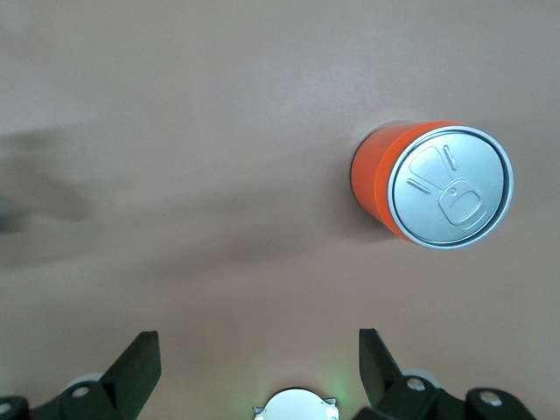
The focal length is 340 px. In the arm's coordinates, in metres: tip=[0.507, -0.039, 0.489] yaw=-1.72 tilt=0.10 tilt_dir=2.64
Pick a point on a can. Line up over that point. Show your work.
Can: at (434, 179)
Spot straight below the gripper: (282, 189)
Offset right in the image ≈ 0.200 m
Offset up in the image ≈ 0.040 m
Image right, in the arm's axes = (cos(yaw), sin(yaw)) = (cos(-1.72), sin(-1.72)) = (-0.149, -0.989)
Image up, in the arm's axes = (-sin(yaw), cos(yaw)) = (0.989, -0.149)
Move = offset right × image right + offset up × image up = 0.200 × (-0.149, -0.989) + 0.040 × (0.989, -0.149) = (0.010, -0.204) m
New position = tip + move = (0.507, -0.039) + (0.010, -0.204) = (0.517, -0.243) m
Length of the move = √(0.010² + (-0.204)²) = 0.204 m
Lined up already (within 0.02 m)? 0.204 ≥ 0.02, so no
